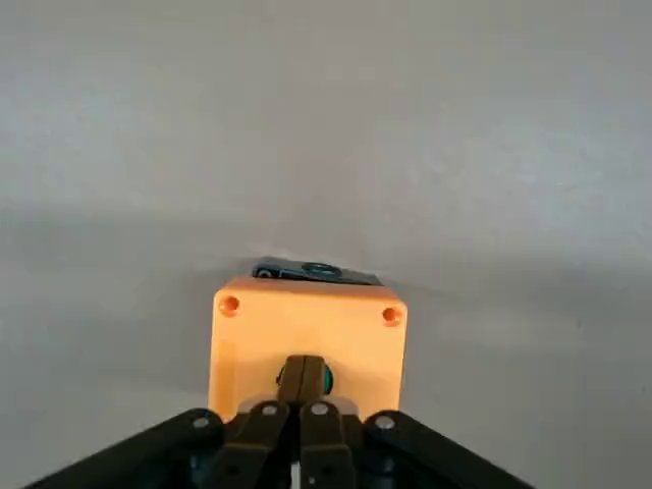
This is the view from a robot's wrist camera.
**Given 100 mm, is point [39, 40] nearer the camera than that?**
No.

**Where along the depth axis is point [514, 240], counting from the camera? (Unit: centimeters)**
23.5 cm.

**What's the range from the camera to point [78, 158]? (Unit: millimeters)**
220 mm.

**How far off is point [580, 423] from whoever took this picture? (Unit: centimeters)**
25.1 cm.

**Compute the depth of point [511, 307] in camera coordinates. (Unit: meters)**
0.240 m.

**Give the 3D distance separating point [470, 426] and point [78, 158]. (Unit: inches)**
11.1 in.

